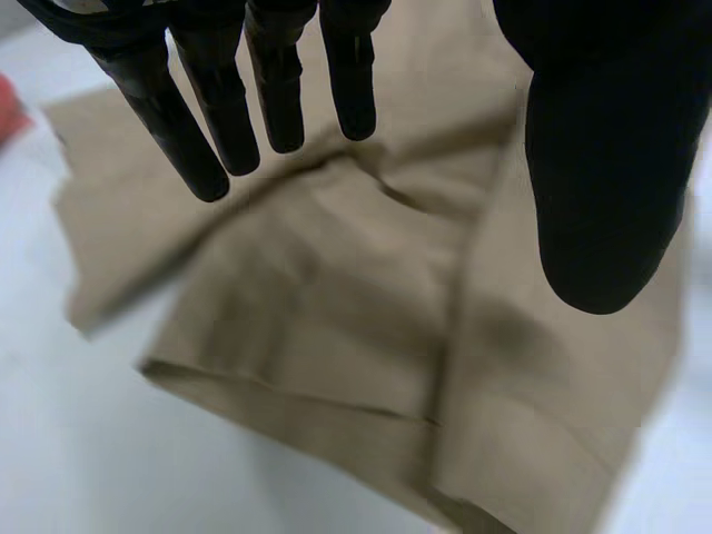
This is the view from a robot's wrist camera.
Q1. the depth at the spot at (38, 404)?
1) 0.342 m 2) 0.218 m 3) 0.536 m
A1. 2) 0.218 m

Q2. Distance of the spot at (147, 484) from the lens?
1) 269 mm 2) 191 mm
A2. 2) 191 mm

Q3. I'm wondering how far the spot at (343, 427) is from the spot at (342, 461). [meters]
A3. 0.014 m

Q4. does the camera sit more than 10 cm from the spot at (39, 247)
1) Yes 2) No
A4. 1) Yes

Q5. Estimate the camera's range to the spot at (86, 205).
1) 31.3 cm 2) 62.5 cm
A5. 1) 31.3 cm

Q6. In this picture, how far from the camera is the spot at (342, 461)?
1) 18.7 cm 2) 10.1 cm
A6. 1) 18.7 cm

